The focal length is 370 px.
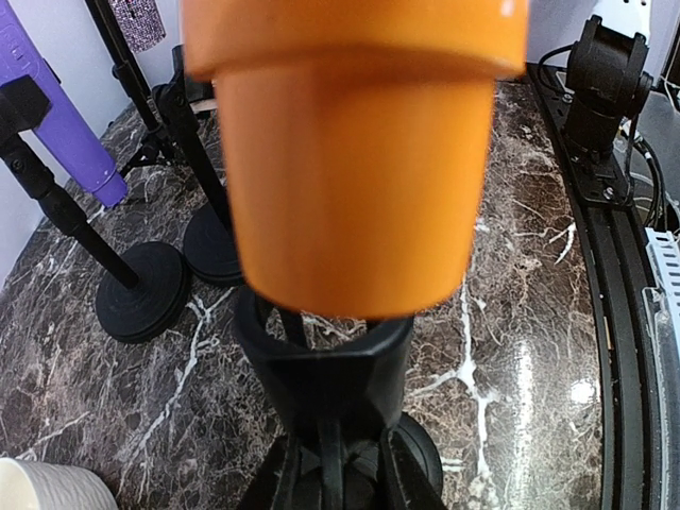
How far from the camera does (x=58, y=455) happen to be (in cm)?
23.8

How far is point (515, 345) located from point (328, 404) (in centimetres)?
22.5

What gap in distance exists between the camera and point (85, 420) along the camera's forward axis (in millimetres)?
256

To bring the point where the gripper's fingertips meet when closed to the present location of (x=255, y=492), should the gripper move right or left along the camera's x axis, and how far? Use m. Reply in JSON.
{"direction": "left", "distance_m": 0.018}

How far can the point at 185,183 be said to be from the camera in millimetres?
411

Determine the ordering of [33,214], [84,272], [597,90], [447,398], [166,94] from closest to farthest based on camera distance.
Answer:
[166,94], [447,398], [597,90], [84,272], [33,214]

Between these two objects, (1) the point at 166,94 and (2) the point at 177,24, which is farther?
(2) the point at 177,24

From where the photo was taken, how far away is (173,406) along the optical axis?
0.848 ft

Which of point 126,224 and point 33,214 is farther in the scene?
point 33,214

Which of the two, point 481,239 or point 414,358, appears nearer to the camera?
point 414,358

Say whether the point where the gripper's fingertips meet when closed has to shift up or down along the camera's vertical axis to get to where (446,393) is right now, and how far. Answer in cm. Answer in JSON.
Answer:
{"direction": "down", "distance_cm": 4.2}

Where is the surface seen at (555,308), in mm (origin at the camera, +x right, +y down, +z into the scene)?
(181, 42, 255)

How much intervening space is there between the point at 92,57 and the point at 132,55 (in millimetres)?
89

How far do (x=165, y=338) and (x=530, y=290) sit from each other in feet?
1.03

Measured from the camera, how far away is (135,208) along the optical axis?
403mm

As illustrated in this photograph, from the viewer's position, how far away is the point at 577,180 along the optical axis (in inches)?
12.36

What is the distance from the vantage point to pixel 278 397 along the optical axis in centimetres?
7.6

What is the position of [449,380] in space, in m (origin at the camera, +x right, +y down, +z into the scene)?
(0.085, 0.088, 0.241)

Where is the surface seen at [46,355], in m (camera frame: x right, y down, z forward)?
(-0.308, 0.107, 0.301)

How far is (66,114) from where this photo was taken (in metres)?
0.17

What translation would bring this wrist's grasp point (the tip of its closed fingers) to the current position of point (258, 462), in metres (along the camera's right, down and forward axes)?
(-0.054, 0.092, 0.135)

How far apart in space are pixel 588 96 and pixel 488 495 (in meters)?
0.36

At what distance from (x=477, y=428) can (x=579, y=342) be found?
0.11 m

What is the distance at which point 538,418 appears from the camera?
0.695 ft

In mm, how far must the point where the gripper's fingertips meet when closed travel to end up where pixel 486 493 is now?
174

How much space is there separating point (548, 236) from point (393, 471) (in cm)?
29.8

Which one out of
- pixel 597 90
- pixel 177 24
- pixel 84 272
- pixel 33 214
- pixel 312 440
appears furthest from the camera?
pixel 177 24
